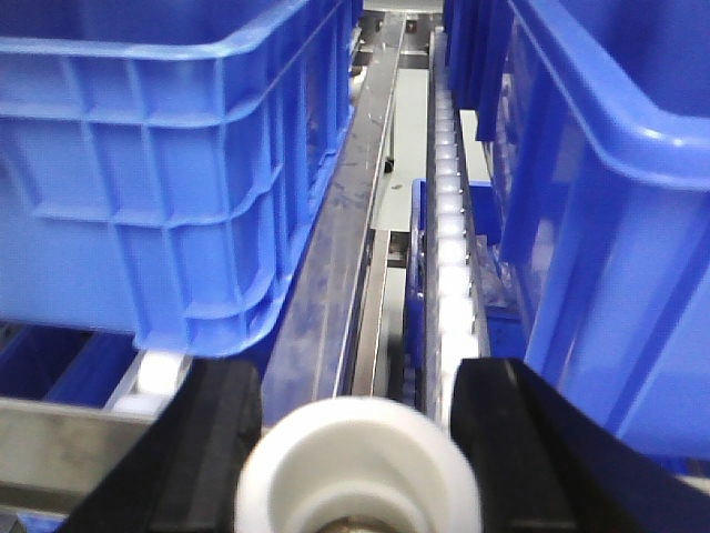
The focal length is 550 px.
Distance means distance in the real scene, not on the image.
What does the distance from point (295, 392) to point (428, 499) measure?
7.69 inches

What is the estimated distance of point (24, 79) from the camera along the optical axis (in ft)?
0.733

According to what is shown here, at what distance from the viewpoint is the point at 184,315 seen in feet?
0.974

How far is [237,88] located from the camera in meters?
0.237

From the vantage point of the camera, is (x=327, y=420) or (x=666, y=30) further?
(x=666, y=30)

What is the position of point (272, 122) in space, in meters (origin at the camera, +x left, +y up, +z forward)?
(0.042, 0.066, 0.287)

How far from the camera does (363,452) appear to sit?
0.091 metres

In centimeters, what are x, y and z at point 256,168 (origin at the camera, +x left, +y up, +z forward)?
(4.9, 4.1, 28.0)

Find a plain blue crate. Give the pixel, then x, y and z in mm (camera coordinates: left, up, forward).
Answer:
(599, 221), at (-89, 10, 200)

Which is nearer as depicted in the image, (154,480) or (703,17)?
(154,480)

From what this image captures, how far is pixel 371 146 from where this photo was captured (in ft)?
1.749

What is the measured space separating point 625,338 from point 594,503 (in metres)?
0.166

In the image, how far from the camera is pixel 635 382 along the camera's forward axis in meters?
0.223

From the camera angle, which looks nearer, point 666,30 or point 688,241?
point 688,241

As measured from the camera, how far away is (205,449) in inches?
3.19

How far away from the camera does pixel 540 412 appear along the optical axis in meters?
0.088

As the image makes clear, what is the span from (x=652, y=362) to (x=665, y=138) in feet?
0.329

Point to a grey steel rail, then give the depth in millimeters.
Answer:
(344, 257), 377 millimeters

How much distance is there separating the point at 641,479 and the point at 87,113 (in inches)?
9.20
